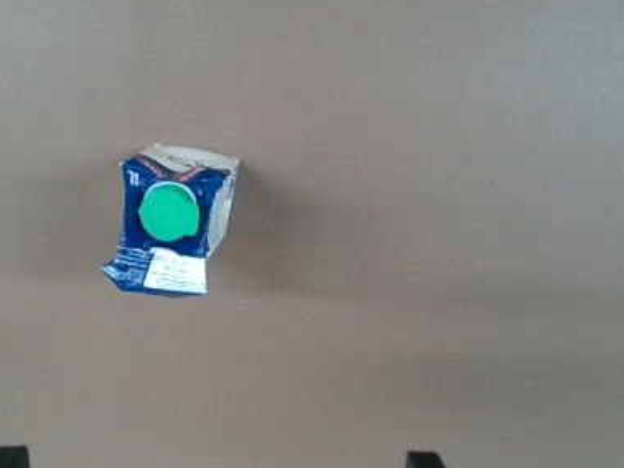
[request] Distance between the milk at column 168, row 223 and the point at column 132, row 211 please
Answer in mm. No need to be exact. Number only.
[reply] 23
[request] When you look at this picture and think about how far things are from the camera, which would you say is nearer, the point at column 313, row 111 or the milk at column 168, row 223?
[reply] milk at column 168, row 223
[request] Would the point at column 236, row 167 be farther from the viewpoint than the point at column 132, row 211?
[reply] Yes
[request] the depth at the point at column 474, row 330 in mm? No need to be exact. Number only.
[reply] 603
